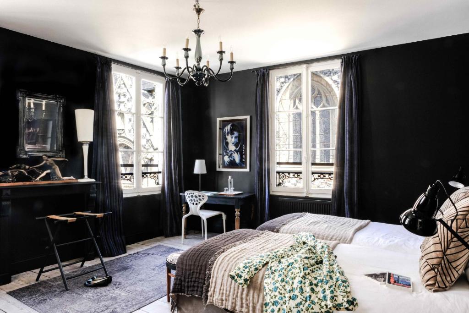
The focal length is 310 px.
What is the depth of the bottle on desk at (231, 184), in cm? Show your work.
Opposite edges: (231, 175), (231, 194)
Physical size: about 30.5 cm
Apparent size = 194 - 175 = 19 px
Distance from the camera = focal length * physical size / apparent size = 310 * 30.5 / 19 = 497.6 cm
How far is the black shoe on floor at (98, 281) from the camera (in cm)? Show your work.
Opposite edges: (84, 282), (111, 280)
Physical size: about 29.3 cm
Apparent size = sqrt((111 - 84)^2 + (282 - 280)^2) = 27 px
Distance from the camera = focal length * physical size / apparent size = 310 * 29.3 / 27 = 336.4 cm
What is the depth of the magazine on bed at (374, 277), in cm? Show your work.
Opposite edges: (364, 275), (387, 275)
Physical size: about 13.6 cm
Apparent size = 387 - 364 = 23 px
Distance from the camera = focal length * physical size / apparent size = 310 * 13.6 / 23 = 183.3 cm
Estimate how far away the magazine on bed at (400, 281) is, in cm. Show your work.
Opposite edges: (386, 279), (412, 285)
Physical size: about 15.2 cm
Apparent size = sqrt((412 - 386)^2 + (285 - 279)^2) = 27 px
Distance from the camera = focal length * physical size / apparent size = 310 * 15.2 / 27 = 174.5 cm
